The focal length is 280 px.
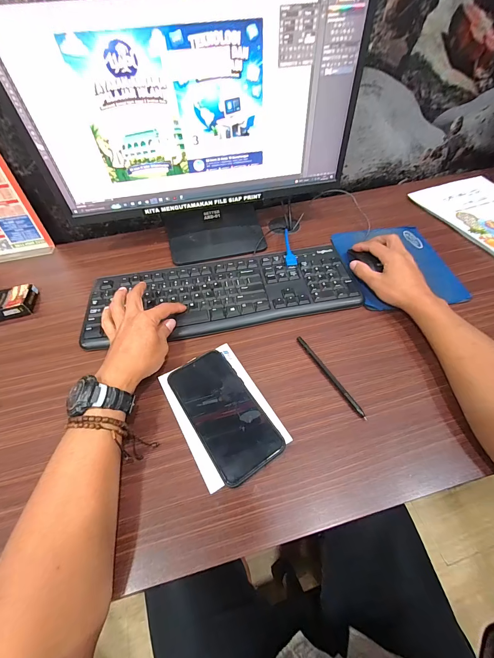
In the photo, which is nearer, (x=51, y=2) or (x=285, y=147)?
(x=51, y=2)

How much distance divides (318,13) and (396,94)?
0.970ft

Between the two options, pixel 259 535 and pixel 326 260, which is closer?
pixel 259 535

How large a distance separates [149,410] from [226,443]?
11.4cm

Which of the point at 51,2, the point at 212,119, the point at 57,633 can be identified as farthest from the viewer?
the point at 212,119

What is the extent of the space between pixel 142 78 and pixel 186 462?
0.498 metres

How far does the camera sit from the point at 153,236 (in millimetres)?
612

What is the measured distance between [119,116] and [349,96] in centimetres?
34.9

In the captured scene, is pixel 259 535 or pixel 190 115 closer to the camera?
pixel 259 535

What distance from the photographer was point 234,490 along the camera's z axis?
0.302 meters

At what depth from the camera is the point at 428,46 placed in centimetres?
52.4

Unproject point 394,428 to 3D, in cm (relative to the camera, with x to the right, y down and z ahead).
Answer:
(17.5, 11.9, 33.4)

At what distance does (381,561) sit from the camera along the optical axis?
0.450m

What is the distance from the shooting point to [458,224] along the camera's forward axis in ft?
1.863

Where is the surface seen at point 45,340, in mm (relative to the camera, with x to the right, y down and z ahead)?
(-320, 18, 447)

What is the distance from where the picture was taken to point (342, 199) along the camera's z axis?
608 millimetres

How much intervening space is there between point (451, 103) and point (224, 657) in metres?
1.114

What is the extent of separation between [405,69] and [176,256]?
57.3cm

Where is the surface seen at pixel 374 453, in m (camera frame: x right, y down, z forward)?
(0.144, 0.141, 0.319)

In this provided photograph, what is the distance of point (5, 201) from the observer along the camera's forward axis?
52.6 cm

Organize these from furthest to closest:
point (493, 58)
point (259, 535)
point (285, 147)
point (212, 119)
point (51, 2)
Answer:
1. point (493, 58)
2. point (285, 147)
3. point (212, 119)
4. point (51, 2)
5. point (259, 535)

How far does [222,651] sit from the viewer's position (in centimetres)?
42.3

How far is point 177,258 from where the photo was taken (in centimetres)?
54.5
